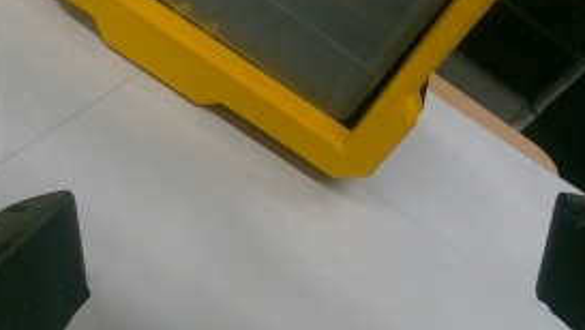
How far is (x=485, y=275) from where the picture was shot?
223 mm

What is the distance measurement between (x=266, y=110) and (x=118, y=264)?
0.087m

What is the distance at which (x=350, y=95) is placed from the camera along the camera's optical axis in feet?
0.631

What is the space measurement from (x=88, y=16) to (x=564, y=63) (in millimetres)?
1416

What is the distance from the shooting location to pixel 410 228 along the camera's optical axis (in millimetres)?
219

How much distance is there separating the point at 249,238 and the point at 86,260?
0.189 ft

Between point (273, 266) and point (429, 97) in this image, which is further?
point (429, 97)

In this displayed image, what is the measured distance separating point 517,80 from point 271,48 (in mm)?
1386

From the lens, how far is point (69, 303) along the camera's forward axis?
0.082 meters

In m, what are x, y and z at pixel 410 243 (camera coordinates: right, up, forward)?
(0.053, -0.036, 0.212)

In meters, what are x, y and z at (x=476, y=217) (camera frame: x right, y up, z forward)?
(0.099, -0.029, 0.255)

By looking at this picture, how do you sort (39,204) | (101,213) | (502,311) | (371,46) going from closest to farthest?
(39,204) < (101,213) < (371,46) < (502,311)

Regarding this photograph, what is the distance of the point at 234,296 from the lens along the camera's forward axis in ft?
0.489

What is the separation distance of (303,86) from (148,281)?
10.2cm

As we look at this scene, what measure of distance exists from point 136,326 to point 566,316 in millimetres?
105

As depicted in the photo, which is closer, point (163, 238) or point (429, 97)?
point (163, 238)

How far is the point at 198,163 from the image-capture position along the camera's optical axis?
181 millimetres

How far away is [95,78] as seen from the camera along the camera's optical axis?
18.5 centimetres

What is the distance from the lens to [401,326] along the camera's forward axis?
17.6 centimetres

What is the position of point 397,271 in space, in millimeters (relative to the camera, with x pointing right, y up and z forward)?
(44, -45, 195)

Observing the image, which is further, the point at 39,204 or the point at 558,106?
the point at 558,106

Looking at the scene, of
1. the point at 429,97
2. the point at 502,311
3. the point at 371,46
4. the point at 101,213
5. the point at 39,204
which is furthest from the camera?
the point at 429,97

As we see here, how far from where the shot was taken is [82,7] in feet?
0.641
